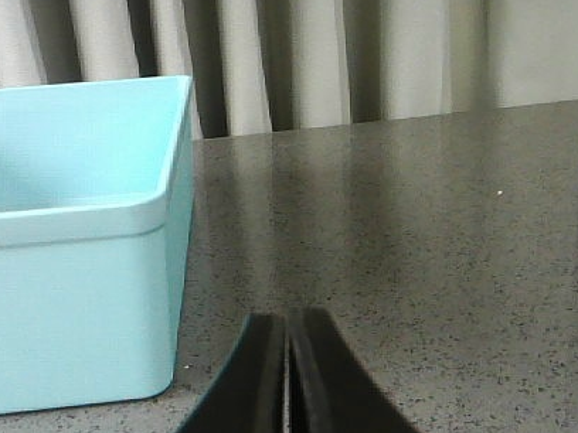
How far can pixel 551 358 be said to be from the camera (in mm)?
342

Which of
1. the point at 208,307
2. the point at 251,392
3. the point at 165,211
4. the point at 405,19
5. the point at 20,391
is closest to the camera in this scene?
the point at 251,392

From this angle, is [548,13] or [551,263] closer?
[551,263]

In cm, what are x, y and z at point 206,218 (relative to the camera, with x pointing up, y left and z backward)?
(-0.2, 6.5, -54.6)

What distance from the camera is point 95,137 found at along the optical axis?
58.2 centimetres

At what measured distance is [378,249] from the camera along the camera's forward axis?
1.549 feet

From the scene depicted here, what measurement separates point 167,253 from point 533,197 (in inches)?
13.15

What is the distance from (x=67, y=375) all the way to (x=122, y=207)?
8.7 cm

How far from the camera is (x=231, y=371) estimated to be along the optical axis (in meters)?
0.094

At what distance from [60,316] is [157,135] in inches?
11.98

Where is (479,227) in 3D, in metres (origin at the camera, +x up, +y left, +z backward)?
(-0.007, -0.136, -0.495)

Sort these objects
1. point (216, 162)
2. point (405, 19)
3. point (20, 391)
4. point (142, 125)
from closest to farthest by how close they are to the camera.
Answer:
point (20, 391), point (142, 125), point (216, 162), point (405, 19)

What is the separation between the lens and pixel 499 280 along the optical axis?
1.372 feet

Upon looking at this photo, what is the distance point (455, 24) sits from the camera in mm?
757

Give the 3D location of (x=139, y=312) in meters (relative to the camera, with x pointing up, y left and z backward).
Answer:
(-0.042, 0.065, -0.308)

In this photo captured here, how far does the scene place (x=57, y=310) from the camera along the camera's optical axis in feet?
0.996

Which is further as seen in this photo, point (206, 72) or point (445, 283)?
point (206, 72)

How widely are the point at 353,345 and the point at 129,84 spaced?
1.036 feet

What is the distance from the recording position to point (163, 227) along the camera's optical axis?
0.298m

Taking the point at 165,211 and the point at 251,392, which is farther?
the point at 165,211

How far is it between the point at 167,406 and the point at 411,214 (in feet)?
0.866

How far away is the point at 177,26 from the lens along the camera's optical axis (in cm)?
71.8

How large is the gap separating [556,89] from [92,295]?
0.658 meters
